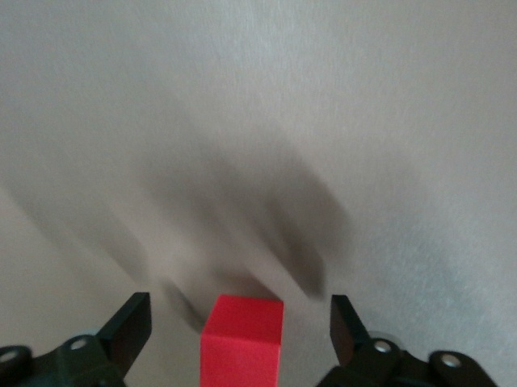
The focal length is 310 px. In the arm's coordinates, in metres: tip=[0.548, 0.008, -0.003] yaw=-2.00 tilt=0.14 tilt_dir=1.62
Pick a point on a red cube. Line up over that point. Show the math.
Red cube: at (242, 339)
Spot straight below the gripper: (241, 315)
Offset right in the picture ≈ 0.009 m
Offset up in the picture ≈ 0.015 m (measured parallel to the ground, though from here the point appears below the landing spot)
Picture right, in the arm's axes = (cos(yaw), sin(yaw)) = (cos(-2.00), sin(-2.00)) = (-0.416, -0.909)
Picture up, in the arm's axes = (-sin(yaw), cos(yaw)) = (0.909, -0.416)
Move = offset right * picture right + offset up * picture up = 0.009 * (-0.416, -0.909) + 0.015 * (0.909, -0.416) = (0.010, -0.014) m
Goal = tip + move = (0.548, 0.008) + (0.010, -0.014) = (0.558, -0.006) m
Length of the move = sqrt(0.010^2 + (-0.014)^2) = 0.017 m
Already lined up (within 0.02 m)? 0.017 < 0.02, so yes
